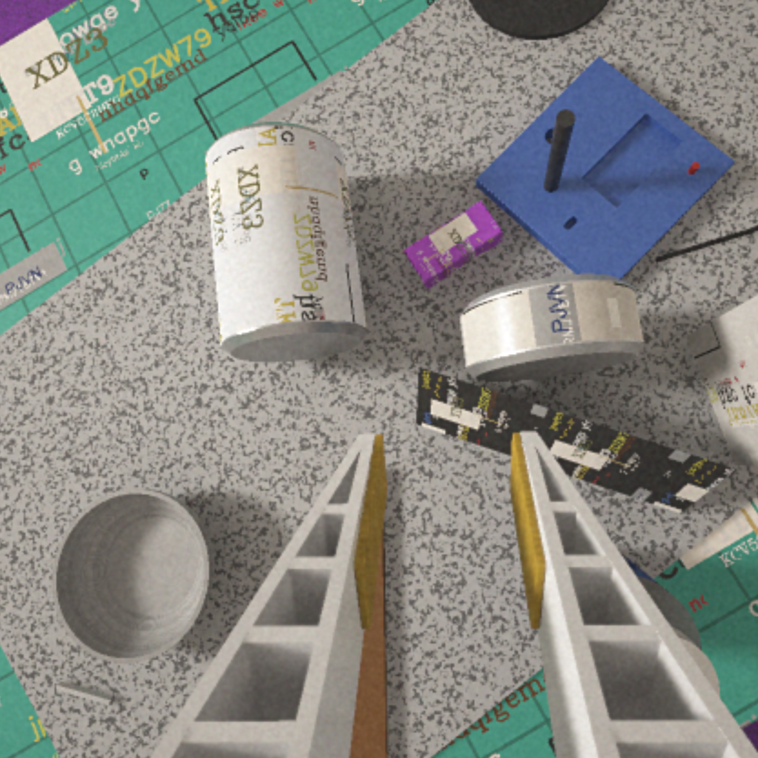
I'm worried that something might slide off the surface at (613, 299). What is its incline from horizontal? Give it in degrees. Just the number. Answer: 38
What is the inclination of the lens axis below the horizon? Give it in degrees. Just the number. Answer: 77
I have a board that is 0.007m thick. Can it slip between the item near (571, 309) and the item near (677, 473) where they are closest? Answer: no
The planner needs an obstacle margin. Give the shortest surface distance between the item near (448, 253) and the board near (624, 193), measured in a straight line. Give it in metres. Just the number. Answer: 0.009
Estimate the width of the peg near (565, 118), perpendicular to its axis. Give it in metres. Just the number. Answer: 0.009
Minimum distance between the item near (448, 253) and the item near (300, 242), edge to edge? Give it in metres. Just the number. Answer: 0.027
